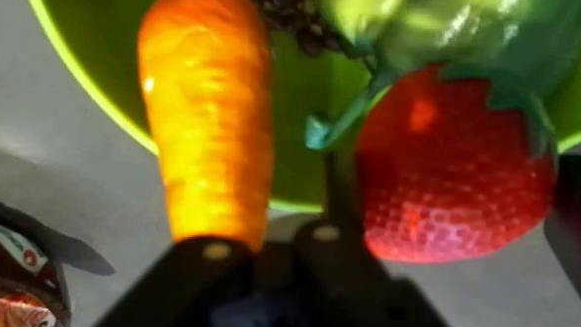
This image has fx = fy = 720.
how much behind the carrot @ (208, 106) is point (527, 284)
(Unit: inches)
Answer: ~6.1in
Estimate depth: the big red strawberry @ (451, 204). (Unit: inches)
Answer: ~5.9in
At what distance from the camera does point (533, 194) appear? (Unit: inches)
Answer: ~6.0in
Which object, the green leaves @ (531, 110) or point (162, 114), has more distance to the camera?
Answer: point (162, 114)
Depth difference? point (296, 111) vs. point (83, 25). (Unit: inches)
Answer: ~1.9in
